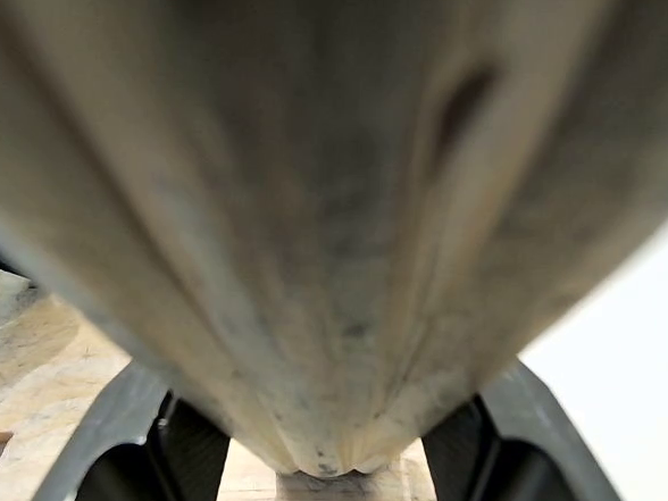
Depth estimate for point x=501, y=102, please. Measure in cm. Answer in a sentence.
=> Point x=501, y=102 lies at roughly 3.8 centimetres from the camera.
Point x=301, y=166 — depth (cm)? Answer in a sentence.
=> In this image, the depth of point x=301, y=166 is roughly 3.9 centimetres.
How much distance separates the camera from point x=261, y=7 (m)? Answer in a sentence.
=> The depth of point x=261, y=7 is 0.032 metres.
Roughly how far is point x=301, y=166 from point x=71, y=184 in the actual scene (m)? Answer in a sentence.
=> The direct distance between point x=301, y=166 and point x=71, y=184 works out to 0.027 metres.
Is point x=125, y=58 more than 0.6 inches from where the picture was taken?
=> yep
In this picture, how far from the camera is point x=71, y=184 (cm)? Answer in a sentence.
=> From where the picture was taken, point x=71, y=184 is about 4.0 centimetres away.
